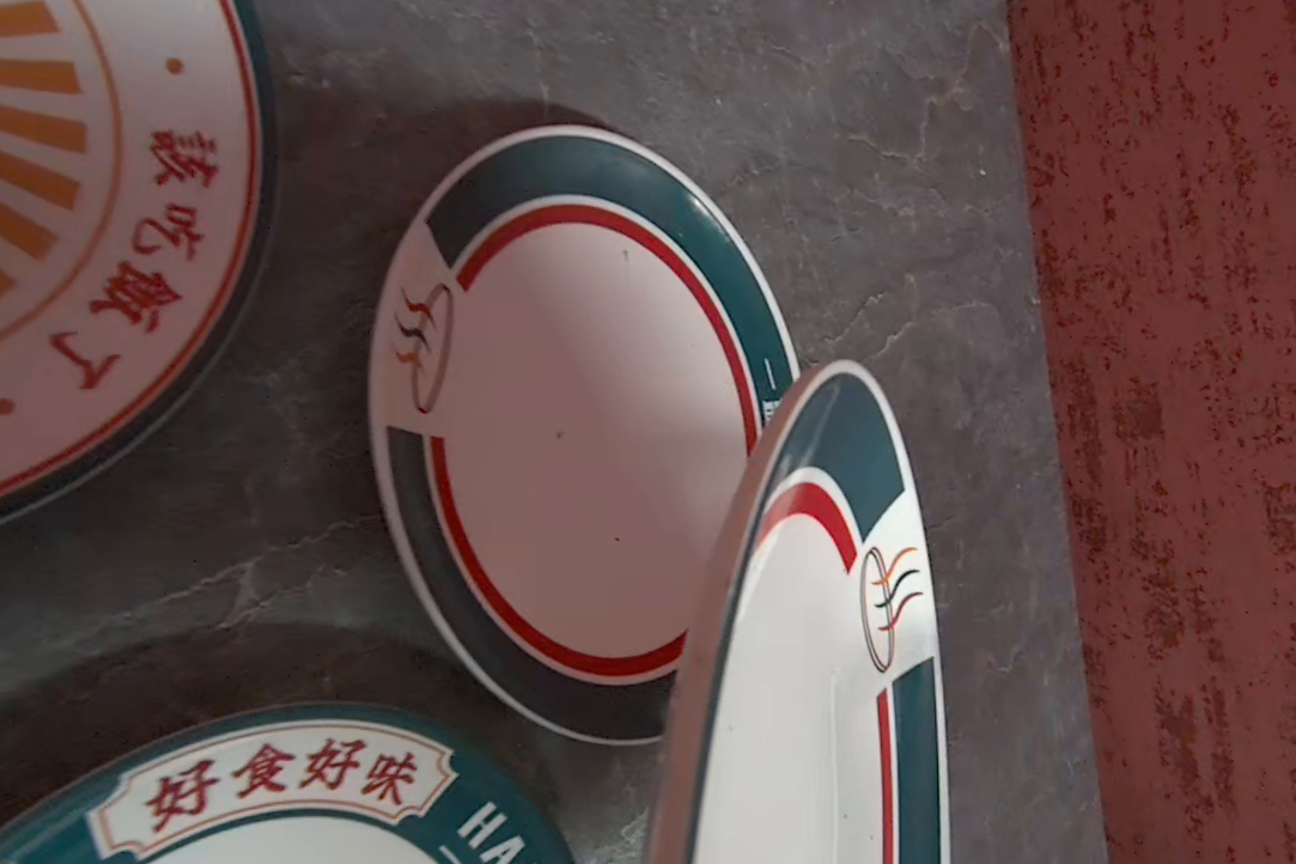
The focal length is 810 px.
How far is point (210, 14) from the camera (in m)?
0.19
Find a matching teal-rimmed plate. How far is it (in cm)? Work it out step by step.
Location: (579, 351)
Edges: (464, 660), (655, 154)
Span in pixels = √((655 - 464)² + (660 - 154)²) = 541 px
True span ≈ 17.1 cm
Distance from the camera = focal length × true span / span in pixels = 810 × 17.1 / 541 = 25.6 cm
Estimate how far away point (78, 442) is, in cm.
15.9
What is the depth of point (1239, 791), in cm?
54.1
